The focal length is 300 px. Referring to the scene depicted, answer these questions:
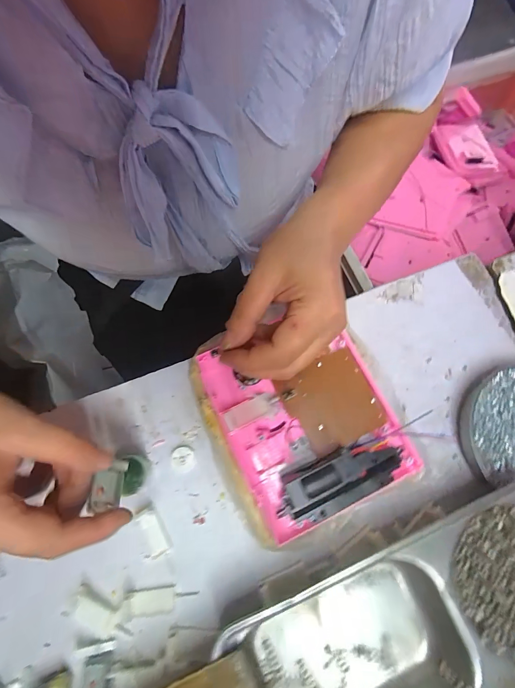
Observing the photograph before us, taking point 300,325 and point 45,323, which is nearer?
point 300,325

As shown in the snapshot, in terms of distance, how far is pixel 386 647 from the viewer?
237 mm

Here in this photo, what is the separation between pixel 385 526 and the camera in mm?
270

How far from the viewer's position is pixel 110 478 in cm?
20.6

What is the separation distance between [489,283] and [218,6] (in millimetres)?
346

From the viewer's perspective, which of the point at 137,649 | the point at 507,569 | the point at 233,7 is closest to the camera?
the point at 233,7

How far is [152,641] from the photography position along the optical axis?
24.7 centimetres

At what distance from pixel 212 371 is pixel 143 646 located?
8.91 inches

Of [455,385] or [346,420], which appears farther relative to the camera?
[455,385]

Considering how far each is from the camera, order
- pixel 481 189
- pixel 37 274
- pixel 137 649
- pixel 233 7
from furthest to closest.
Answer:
1. pixel 481 189
2. pixel 37 274
3. pixel 137 649
4. pixel 233 7

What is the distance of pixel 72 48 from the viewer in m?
0.14

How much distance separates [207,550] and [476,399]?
0.28 metres

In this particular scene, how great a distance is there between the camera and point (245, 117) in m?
0.20

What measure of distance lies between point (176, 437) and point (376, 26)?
1.112 ft

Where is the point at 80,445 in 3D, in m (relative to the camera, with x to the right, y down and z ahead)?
(-0.112, 0.064, 0.193)

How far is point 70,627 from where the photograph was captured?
249 mm

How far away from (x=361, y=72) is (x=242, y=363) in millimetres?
223

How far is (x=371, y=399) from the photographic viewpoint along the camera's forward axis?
10.26 inches

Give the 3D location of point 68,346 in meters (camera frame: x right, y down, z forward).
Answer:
(-0.464, 0.005, 0.749)

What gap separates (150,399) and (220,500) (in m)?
0.12

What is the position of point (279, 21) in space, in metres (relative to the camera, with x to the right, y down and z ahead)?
(0.012, -0.178, 0.168)

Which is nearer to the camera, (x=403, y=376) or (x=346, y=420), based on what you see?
(x=346, y=420)

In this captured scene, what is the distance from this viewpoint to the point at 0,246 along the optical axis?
2.082 feet
